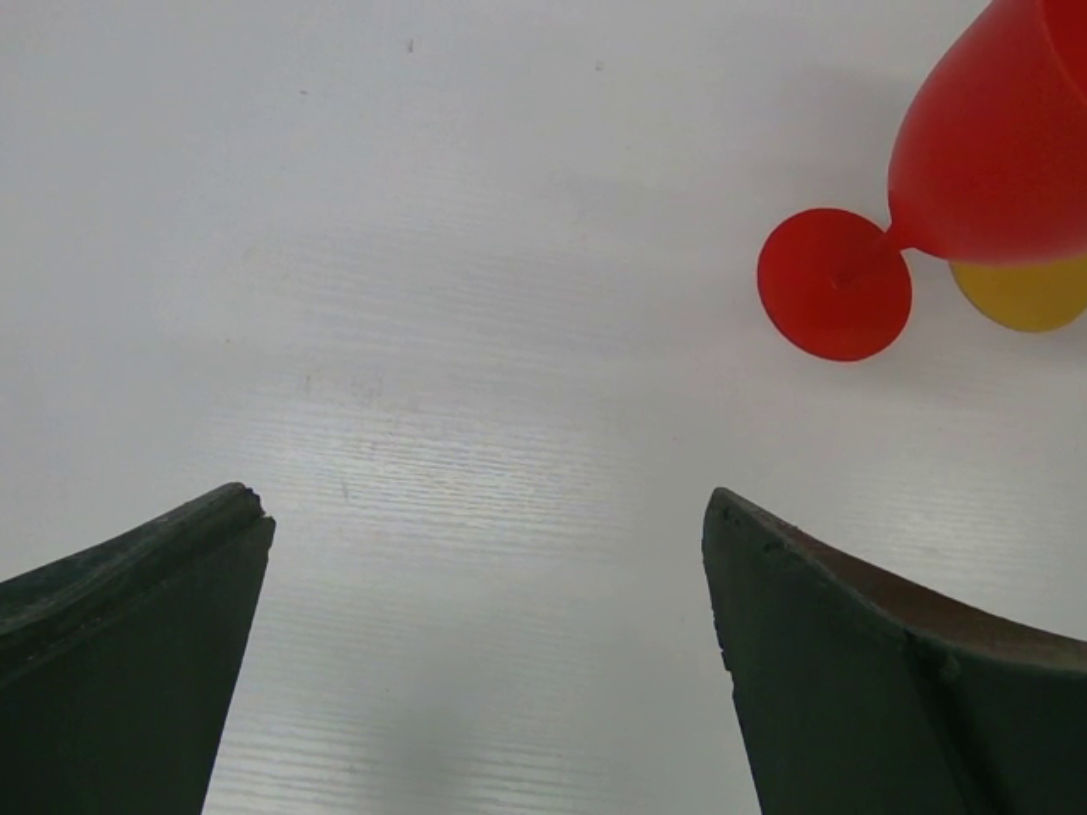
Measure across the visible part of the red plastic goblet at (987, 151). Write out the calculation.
Actual span ≈ 6.9 cm
Endpoints: (945, 55), (1038, 267)
Span in pixels = √((1038 − 945)² + (267 − 55)²) = 232 px
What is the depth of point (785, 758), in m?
0.104
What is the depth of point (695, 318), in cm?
33.4
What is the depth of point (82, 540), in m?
0.296
